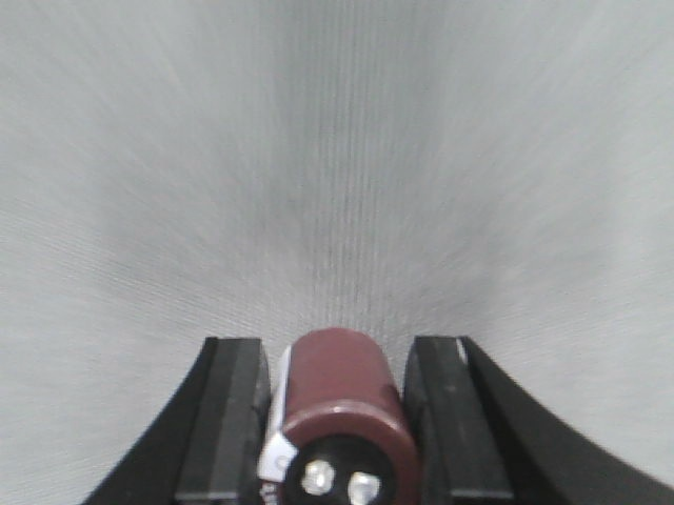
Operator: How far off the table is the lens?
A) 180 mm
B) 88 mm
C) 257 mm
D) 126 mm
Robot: A
